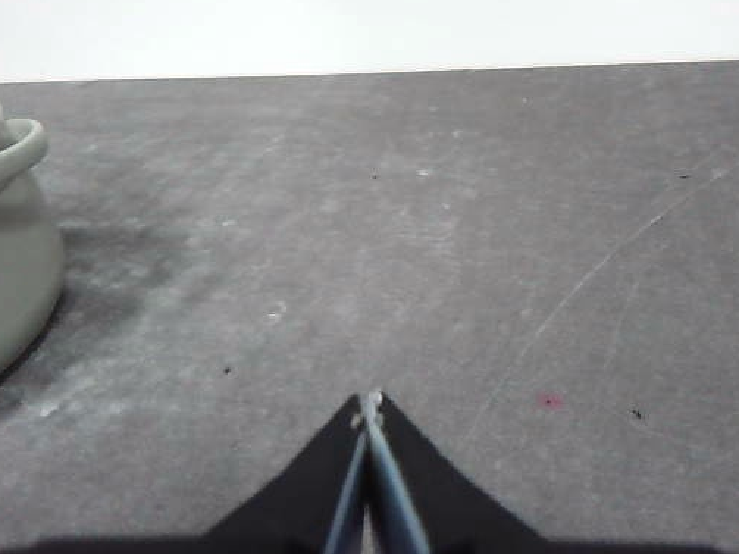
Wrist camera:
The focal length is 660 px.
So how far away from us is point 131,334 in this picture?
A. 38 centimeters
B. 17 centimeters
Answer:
A
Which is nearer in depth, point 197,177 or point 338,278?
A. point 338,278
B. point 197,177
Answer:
A
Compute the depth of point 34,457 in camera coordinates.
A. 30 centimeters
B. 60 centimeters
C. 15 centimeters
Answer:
A
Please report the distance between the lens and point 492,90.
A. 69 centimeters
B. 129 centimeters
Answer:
A
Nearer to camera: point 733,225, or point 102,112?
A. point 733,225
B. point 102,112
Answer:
A
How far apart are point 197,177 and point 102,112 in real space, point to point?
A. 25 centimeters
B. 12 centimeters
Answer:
A
